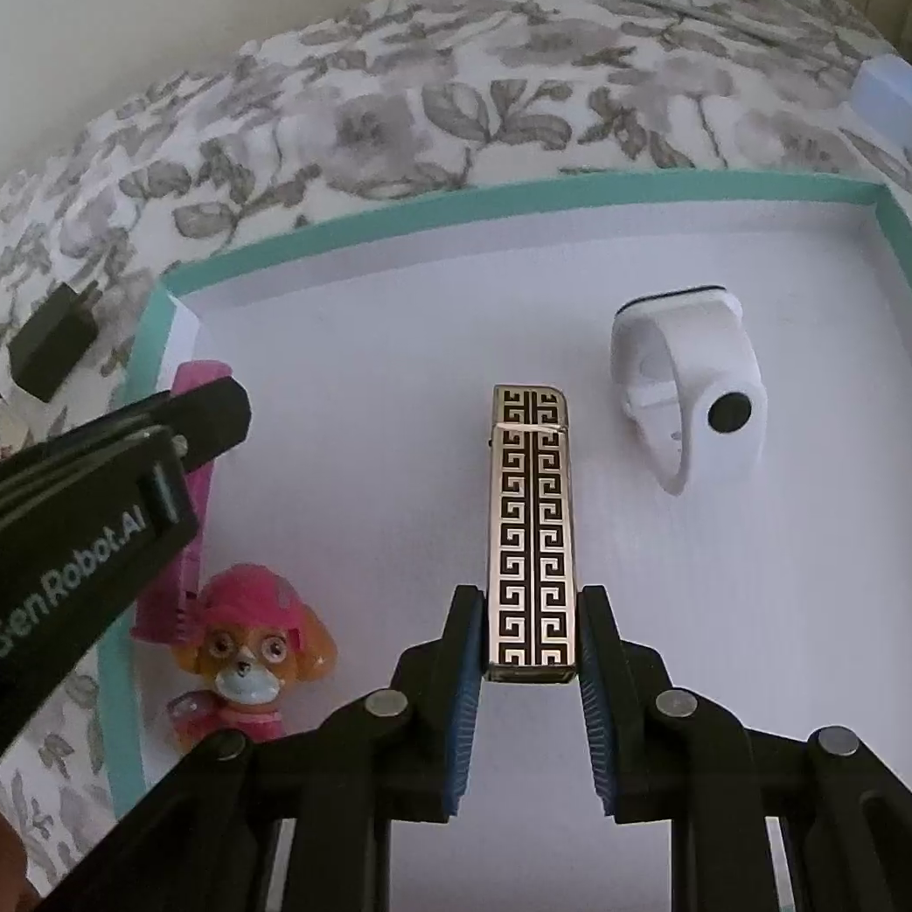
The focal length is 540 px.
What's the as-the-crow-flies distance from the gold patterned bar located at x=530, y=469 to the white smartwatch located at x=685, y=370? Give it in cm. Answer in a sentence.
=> As the crow flies, the gold patterned bar located at x=530, y=469 to the white smartwatch located at x=685, y=370 is 4.7 cm.
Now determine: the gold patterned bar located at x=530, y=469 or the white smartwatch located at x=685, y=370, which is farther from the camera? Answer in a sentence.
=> Ranking the gold patterned bar located at x=530, y=469 and the white smartwatch located at x=685, y=370 by depth, the farther comes out as the gold patterned bar.
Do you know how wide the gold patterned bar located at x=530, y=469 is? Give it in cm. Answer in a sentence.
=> To fit around the gold patterned bar located at x=530, y=469, the fingers should spread 1.9 cm.
